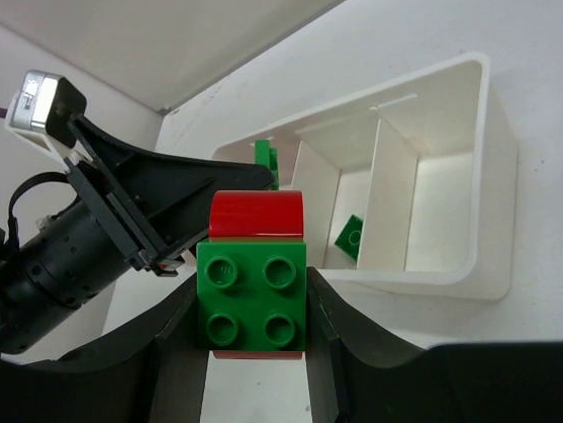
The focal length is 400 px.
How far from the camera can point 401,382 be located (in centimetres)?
4.3

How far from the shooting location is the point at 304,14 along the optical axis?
586 millimetres

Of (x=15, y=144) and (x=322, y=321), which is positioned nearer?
(x=322, y=321)

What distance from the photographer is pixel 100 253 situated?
0.794 feet

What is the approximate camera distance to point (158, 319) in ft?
0.309

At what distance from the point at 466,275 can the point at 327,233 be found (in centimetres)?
20.0

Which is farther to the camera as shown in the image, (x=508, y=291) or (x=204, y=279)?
(x=508, y=291)

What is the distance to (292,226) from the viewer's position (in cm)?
13.2

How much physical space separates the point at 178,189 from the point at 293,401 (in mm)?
236

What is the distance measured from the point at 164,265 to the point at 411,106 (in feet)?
0.672

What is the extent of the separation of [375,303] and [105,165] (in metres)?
0.235

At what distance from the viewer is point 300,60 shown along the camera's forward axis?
0.558 metres

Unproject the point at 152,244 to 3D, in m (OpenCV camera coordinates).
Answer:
(-0.071, 0.018, 0.217)

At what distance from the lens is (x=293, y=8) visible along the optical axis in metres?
0.588

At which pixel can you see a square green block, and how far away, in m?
[253,301], 0.119 m

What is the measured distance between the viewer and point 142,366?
0.066 metres

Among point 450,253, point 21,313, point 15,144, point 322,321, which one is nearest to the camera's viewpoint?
point 322,321

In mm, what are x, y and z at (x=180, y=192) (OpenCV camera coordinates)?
(-60, -11, 236)
